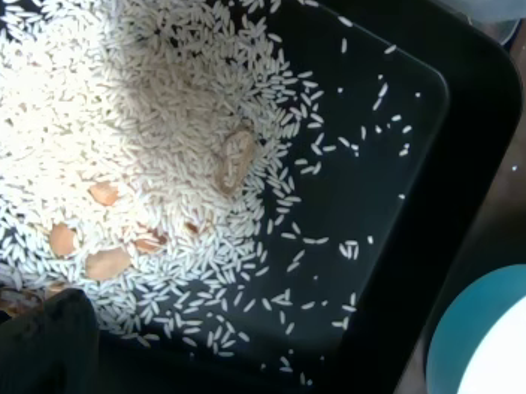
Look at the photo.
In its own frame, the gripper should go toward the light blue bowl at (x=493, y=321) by 3 inches to the right and 4 inches down.
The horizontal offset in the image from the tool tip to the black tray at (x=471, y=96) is 3 inches to the right.
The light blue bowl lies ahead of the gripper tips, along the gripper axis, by 3 inches.
